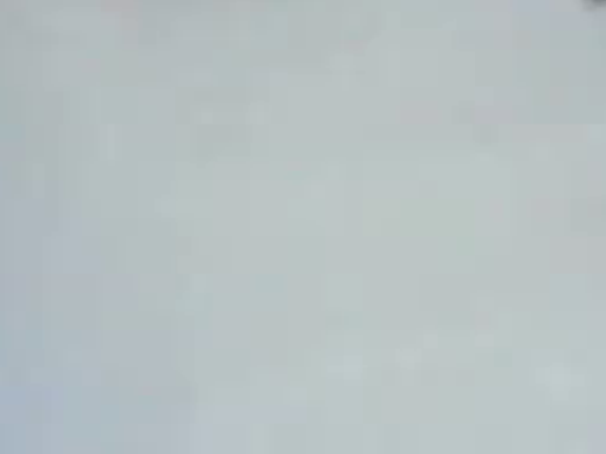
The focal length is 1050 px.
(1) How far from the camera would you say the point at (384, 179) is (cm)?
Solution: 20.6
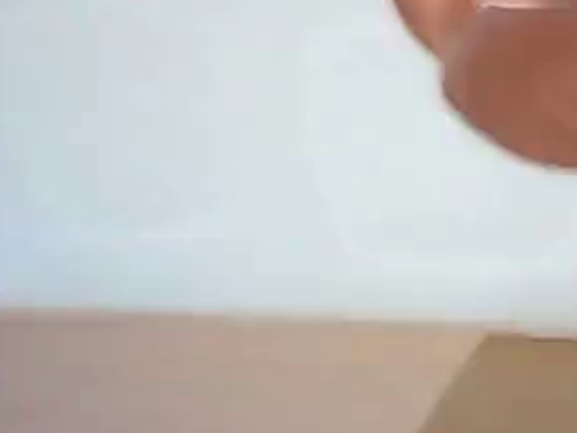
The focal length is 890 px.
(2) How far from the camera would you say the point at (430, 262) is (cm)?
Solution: 30.4
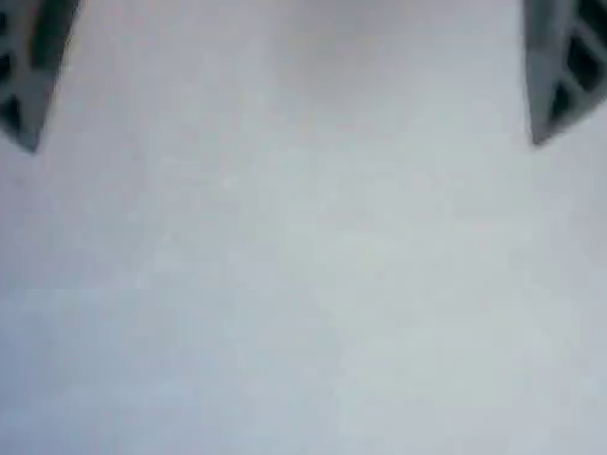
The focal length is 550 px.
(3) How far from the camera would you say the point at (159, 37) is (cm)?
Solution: 27.7
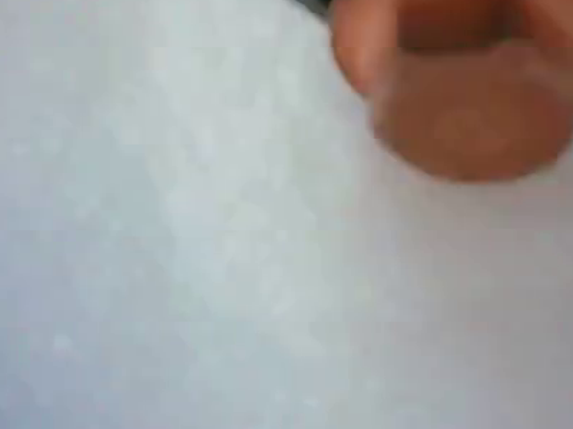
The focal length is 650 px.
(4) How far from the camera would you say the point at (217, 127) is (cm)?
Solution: 13.2
